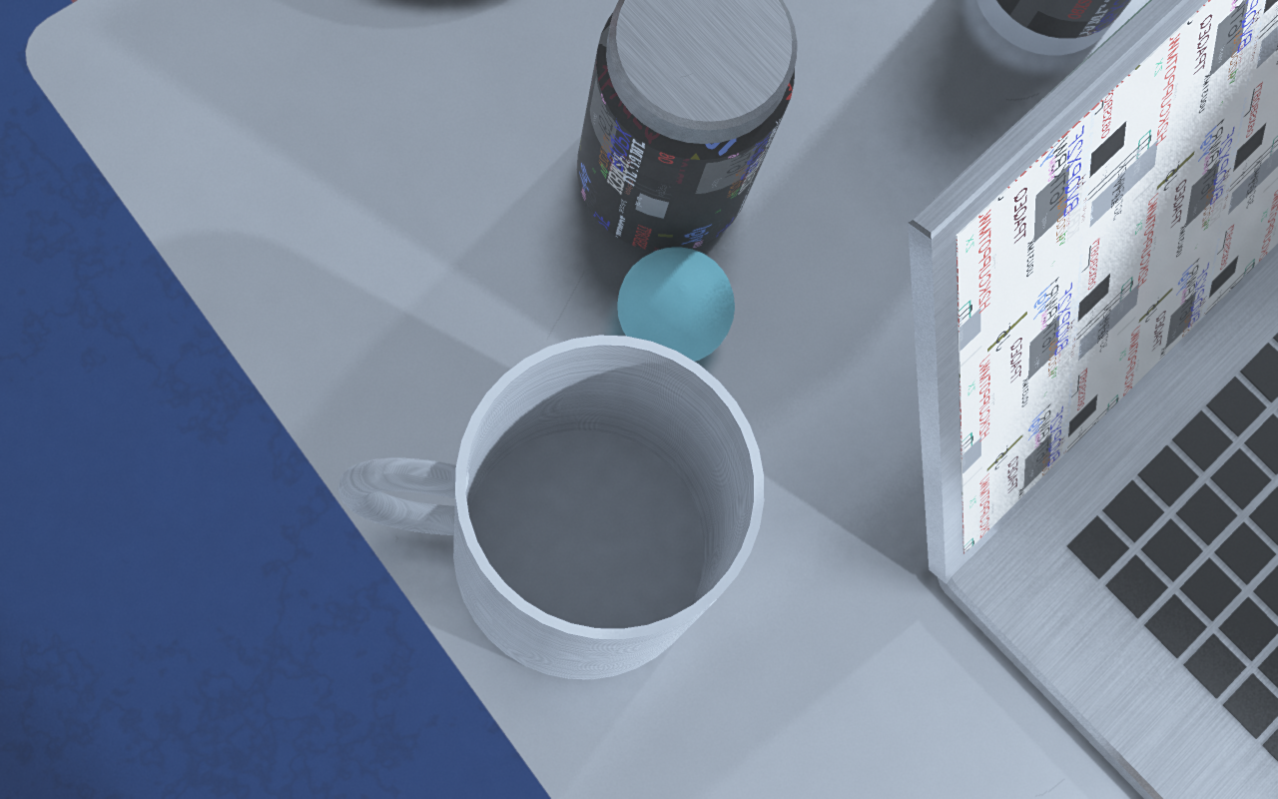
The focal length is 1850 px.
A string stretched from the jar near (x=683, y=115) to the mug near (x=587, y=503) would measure 15.1 centimeters.
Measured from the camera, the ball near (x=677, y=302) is 63.0 centimeters away.
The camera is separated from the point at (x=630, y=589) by 64.1 centimeters.
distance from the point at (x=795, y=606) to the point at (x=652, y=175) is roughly 16.1 centimeters
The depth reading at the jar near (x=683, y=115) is 56.6 centimeters.
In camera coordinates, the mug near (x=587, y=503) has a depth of 64.7 centimeters.
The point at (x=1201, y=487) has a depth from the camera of 66.2 centimeters.
